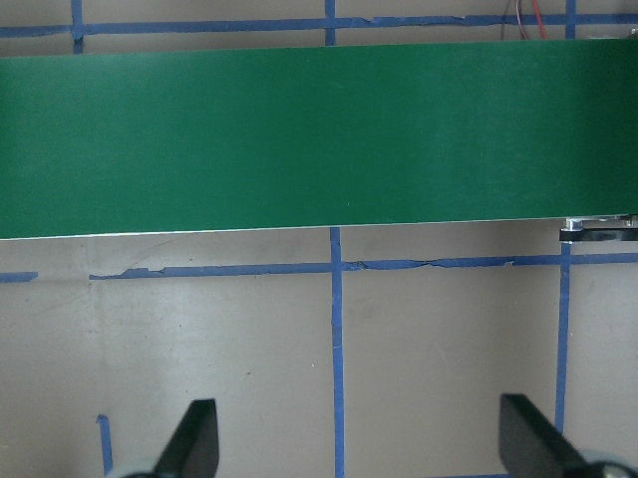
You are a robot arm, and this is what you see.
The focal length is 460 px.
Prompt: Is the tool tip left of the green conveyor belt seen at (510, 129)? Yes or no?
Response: yes

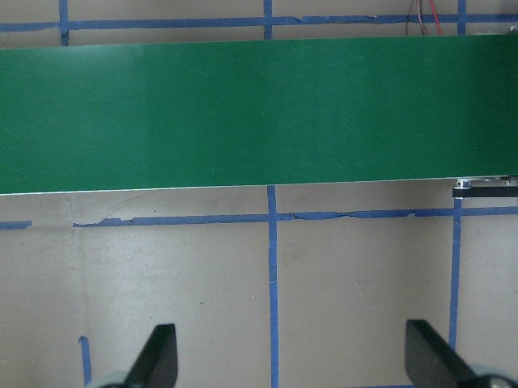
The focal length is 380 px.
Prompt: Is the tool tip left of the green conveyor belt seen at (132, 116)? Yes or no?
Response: no

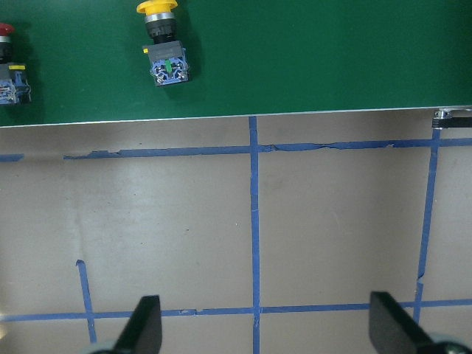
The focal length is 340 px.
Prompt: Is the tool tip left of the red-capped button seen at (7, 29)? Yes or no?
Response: no

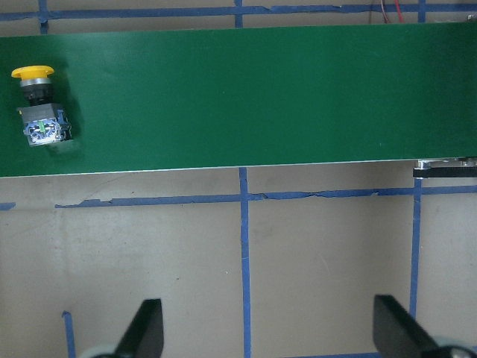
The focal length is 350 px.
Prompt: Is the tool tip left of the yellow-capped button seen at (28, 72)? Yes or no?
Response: no

